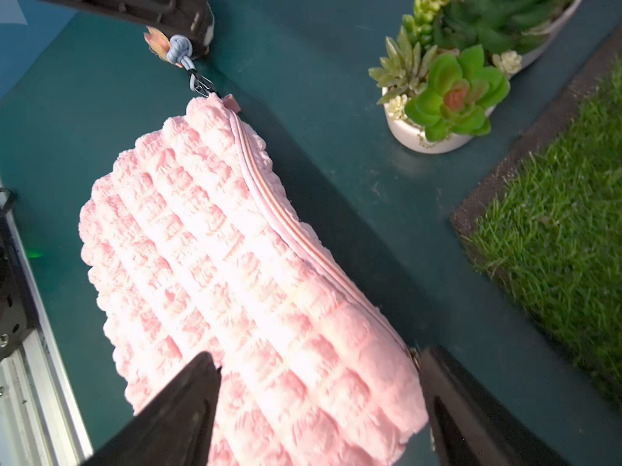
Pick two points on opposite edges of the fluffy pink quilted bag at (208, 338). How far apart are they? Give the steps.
Physical size ≈ 16.7 cm
Edge pixels: (125, 396), (330, 255)
Apparent size = sqrt((330 - 125)^2 + (396 - 255)^2) = 249 px
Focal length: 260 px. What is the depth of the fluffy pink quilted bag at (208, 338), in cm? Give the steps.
Depth = focal length * physical size / apparent size = 260 * 16.7 / 249 = 17.4 cm
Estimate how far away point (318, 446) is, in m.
0.140
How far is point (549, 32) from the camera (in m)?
0.165
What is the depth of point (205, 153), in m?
0.206
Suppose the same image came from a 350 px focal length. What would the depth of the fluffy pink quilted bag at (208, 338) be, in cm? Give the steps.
Depth = focal length * physical size / apparent size = 350 * 16.7 / 249 = 23.5 cm
